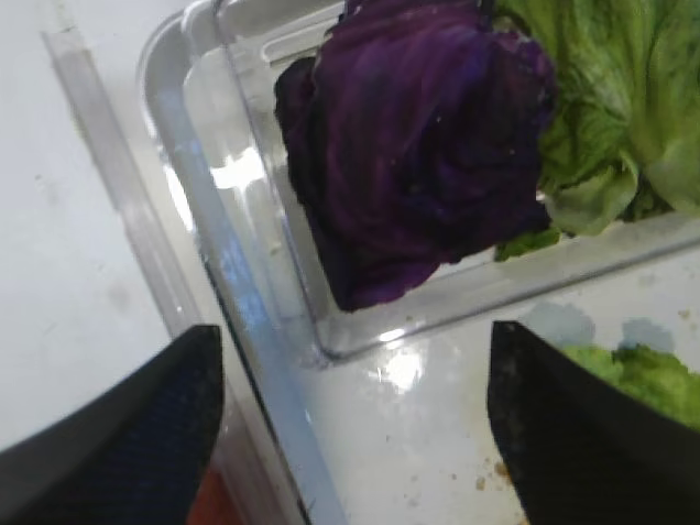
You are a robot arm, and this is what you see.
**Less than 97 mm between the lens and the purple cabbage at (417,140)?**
No.

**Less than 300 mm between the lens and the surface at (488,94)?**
Yes.

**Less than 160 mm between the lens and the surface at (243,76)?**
No.

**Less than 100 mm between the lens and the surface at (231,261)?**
No.

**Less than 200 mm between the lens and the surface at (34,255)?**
No.

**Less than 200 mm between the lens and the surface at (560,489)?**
Yes.

